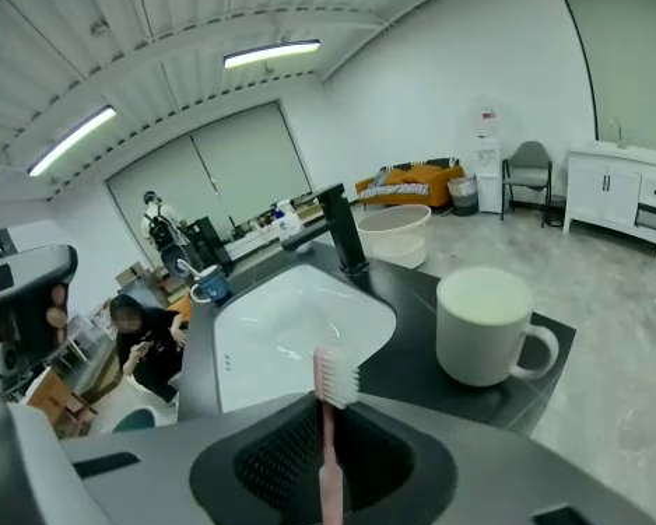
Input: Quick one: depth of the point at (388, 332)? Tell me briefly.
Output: Looking through the camera, the point at (388, 332) is about 1.0 ft away.
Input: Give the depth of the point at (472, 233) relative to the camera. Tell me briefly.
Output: The z-distance from the camera to the point at (472, 233) is 6.5 ft.
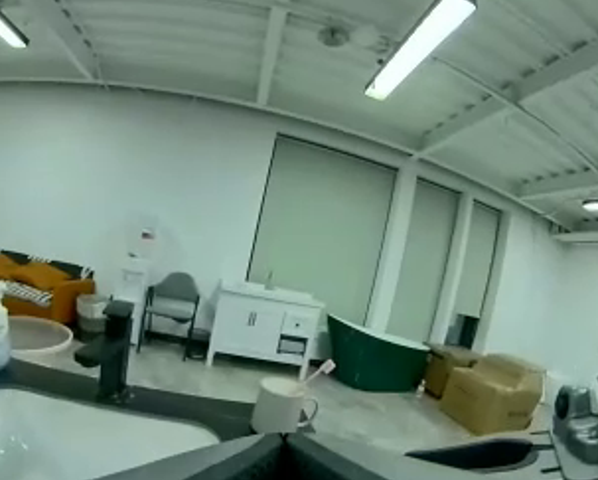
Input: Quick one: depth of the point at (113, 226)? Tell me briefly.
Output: Looking through the camera, the point at (113, 226) is about 9.9 ft away.
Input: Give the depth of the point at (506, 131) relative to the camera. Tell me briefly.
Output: The z-distance from the camera to the point at (506, 131) is 9.5 ft.
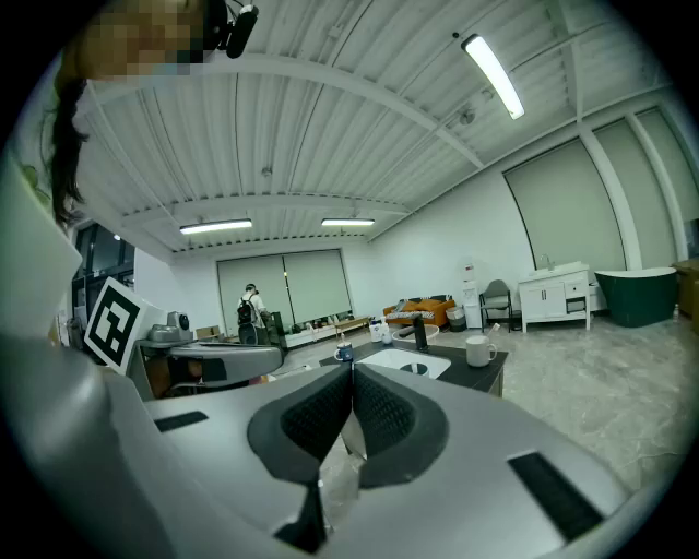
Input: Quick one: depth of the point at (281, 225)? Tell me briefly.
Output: Looking through the camera, the point at (281, 225) is about 11.6 ft away.
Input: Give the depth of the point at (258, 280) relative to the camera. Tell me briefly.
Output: The z-distance from the camera to the point at (258, 280) is 13.4 ft.
